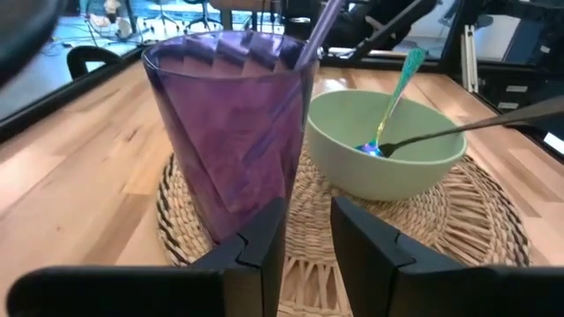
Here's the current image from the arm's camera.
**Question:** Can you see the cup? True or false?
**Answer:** True

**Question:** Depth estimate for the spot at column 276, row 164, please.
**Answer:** 158 millimetres

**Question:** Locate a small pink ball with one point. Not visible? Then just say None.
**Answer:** None

